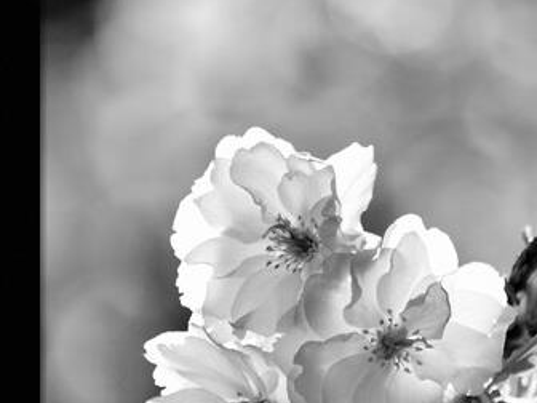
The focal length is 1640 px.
In this photo, of the spot at [467, 189] and the cherry blossom cluster, the one closer to the camera is the cherry blossom cluster.
The z-distance from the camera to the spot at [288, 48] is 43.6 cm.
The segment joining the spot at [151, 213] and the cherry blossom cluster located at [365, 363] has a length of 14.2 cm.
The distance from the camera to the white flower located at [403, 336] is 31.8 cm.
The flower petal located at [195, 363] is at a depth of 33.6 cm.
From the viewpoint of this photo, the spot at [151, 213] is 43.8 cm away.
Seen from the camera, the spot at [315, 184] lies at a depth of 32.2 cm.
